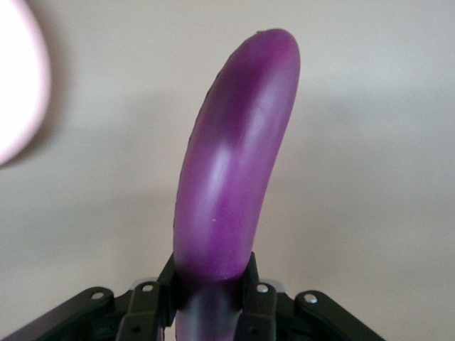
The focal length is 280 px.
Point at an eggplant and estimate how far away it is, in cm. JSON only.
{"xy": [242, 118], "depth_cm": 10.2}
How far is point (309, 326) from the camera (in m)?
0.10
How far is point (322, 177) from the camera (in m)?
0.30
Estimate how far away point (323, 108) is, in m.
0.29
